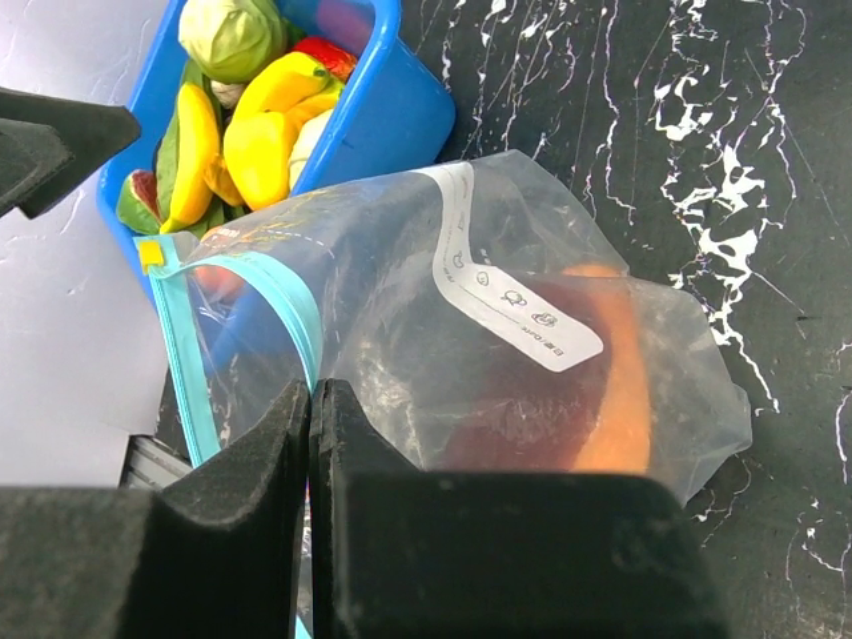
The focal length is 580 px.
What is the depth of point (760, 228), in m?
0.30
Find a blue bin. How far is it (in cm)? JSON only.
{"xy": [385, 133], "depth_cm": 41.3}
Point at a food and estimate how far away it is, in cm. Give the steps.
Location: (233, 29)
Edges: (180, 41), (286, 41)
Span in pixels = 286 - 180 = 106 px
True span ≈ 9.7 cm
Depth = focal length × true span / span in pixels = 580 × 9.7 / 106 = 53.1 cm
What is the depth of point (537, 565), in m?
0.03
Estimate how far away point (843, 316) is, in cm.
27.1
